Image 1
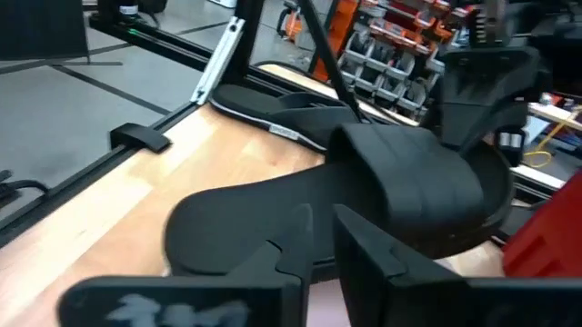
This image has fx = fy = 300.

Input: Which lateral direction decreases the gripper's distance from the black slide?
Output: right
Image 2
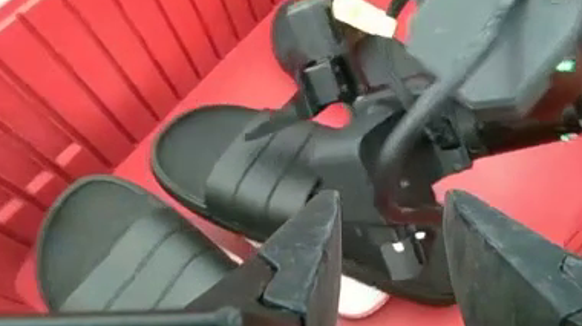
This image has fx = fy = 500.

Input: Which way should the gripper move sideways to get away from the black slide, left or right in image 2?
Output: right
